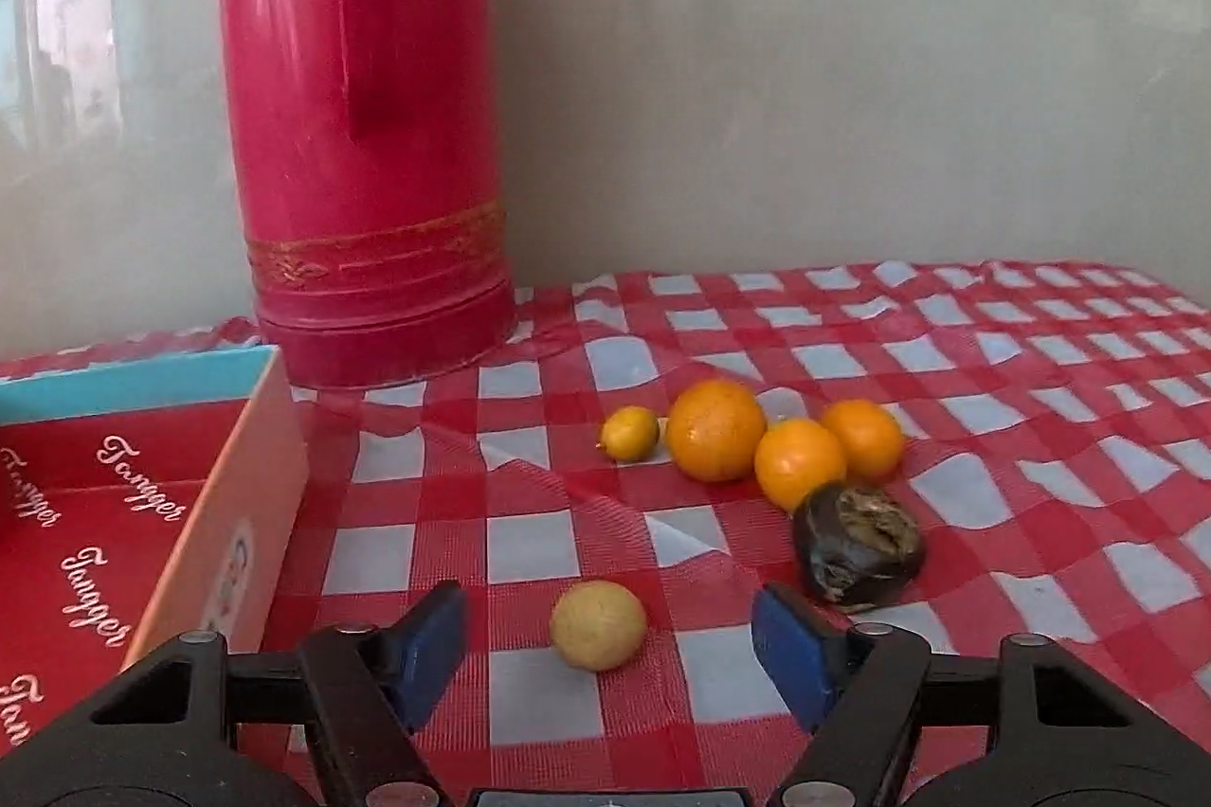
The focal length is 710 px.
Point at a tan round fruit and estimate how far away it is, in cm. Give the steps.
Location: (598, 623)
Edge pixels: (553, 611), (642, 641)
Span in the image = √((642 - 553)² + (641 - 611)²) = 94 px
Real span ≈ 2.5 cm
Distance = focal length · real span / span in the image = 710 · 2.5 / 94 = 18.9 cm
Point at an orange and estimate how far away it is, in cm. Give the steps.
Location: (713, 431)
Edge pixels: (697, 479), (730, 381)
Span in the image = √((730 - 697)² + (479 - 381)²) = 103 px
Real span ≈ 3.8 cm
Distance = focal length · real span / span in the image = 710 · 3.8 / 103 = 26.2 cm
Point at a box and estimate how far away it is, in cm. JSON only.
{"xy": [71, 521], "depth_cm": 23.2}
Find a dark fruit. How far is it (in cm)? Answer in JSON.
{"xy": [860, 546], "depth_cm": 19.5}
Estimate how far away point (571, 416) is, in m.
0.308
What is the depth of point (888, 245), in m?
0.502
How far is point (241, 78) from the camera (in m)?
0.269
